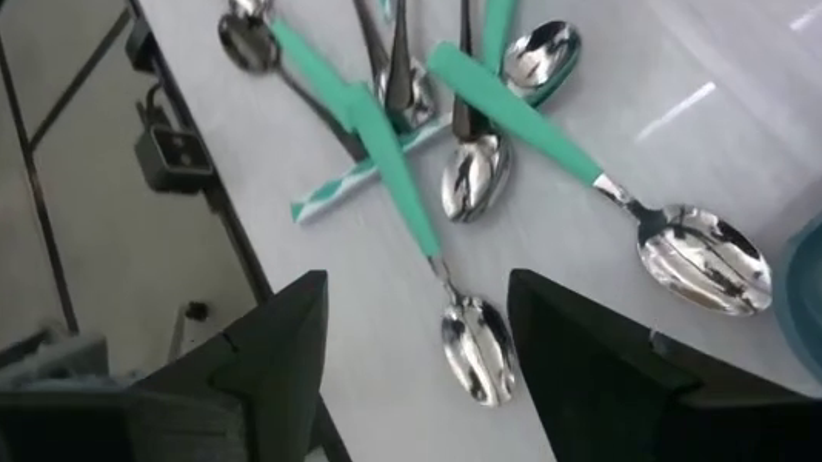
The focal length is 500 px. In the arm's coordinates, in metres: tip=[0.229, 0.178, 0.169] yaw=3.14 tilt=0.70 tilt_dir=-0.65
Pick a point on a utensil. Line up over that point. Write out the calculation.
Utensil: pixel (702, 261)
Spot straight below the gripper: (578, 252)
Offset right in the picture ≈ 0.053 m
Offset up in the picture ≈ -0.001 m
Picture right, in the arm's axes = (cos(yaw), sin(yaw)) = (cos(3.14), sin(3.14)) = (-1.000, 0.002)
Picture up, in the arm's axes = (-sin(yaw), cos(yaw)) = (-0.002, -1.000)
Move = offset right * picture right + offset up * picture up = 0.053 * (-1.000, 0.002) + (-0.001) * (-0.002, -1.000) = (-0.053, 0.001) m
Goal = tip + move = (0.229, 0.178) + (-0.053, 0.001) = (0.176, 0.179) m
Length of the move = sqrt((-0.053)^2 + 0.001^2) = 0.053 m
Lined up to begin with (within 0.02 m)? 0.053 >= 0.02, so no
